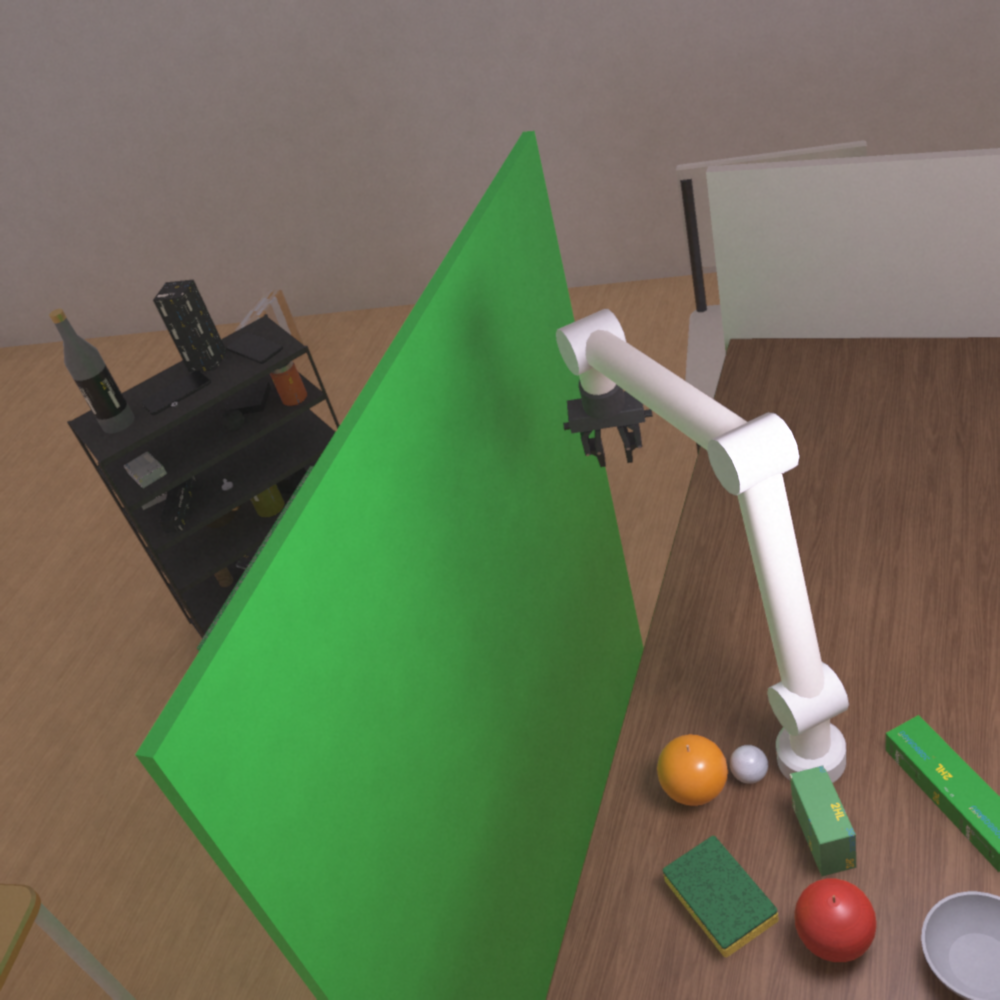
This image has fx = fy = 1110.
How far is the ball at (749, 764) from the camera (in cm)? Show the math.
Real size ≈ 4.1 cm
Opposite edges: (735, 750), (762, 777)
Size in pixels = sqrt((762 - 735)^2 + (777 - 750)^2) = 38 px
Depth = focal length * real size / size in pixels = 1110 * 4.1 / 38 = 119.8 cm
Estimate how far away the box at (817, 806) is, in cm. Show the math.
Real size ≈ 10.9 cm
Opposite edges: (803, 770), (844, 870)
Size in pixels = sqrt((844 - 803)^2 + (870 - 770)^2) = 108 px
Depth = focal length * real size / size in pixels = 1110 * 10.9 / 108 = 112.0 cm
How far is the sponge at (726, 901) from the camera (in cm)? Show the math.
Real size ≈ 11.0 cm
Opposite edges: (688, 852), (754, 937)
Size in pixels = sqrt((754 - 688)^2 + (937 - 852)^2) = 108 px
Depth = focal length * real size / size in pixels = 1110 * 11.0 / 108 = 113.1 cm
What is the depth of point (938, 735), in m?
1.239
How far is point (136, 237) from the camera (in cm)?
406.8
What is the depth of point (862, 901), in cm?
109.3
